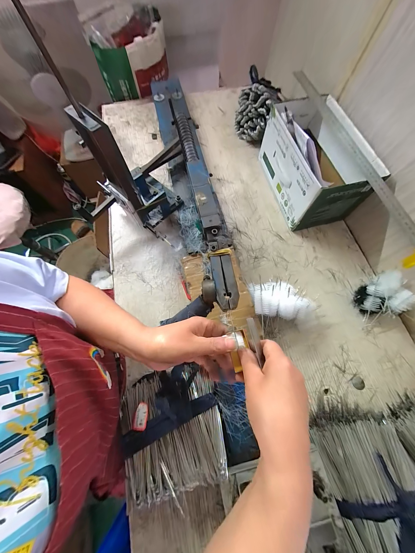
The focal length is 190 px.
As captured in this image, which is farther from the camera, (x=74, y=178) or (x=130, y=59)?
(x=74, y=178)

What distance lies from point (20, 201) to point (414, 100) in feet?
3.981

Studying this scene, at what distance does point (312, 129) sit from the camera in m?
0.510

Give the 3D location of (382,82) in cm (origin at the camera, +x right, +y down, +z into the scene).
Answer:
(33.7, -37.3, 36.8)

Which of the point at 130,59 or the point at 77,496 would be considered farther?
the point at 130,59

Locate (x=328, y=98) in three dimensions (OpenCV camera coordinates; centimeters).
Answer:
(29.3, -42.9, 46.1)

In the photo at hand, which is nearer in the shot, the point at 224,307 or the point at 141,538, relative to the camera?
the point at 224,307

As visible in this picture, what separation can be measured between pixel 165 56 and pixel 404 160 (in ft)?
2.563

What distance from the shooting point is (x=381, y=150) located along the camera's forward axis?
15.45 inches

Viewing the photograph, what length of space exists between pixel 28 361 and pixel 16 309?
5.2 centimetres

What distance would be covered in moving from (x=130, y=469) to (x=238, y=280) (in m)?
0.355

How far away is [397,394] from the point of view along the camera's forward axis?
36.1 cm

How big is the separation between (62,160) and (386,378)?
1663 mm

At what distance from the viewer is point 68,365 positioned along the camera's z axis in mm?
207

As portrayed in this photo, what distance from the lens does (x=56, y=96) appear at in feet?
2.816

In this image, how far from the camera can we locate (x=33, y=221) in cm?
123.0

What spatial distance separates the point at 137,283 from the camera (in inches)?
17.58

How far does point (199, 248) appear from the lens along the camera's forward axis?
41.8 centimetres

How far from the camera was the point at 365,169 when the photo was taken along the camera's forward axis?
0.373 m

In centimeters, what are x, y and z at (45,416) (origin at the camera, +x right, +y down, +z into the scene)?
(-15.1, 13.0, 17.7)

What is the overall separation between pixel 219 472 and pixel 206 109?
93.3 centimetres

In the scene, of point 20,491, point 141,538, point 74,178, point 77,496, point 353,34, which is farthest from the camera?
point 74,178

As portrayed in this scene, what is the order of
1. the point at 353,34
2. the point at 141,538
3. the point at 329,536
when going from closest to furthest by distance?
the point at 329,536 < the point at 141,538 < the point at 353,34
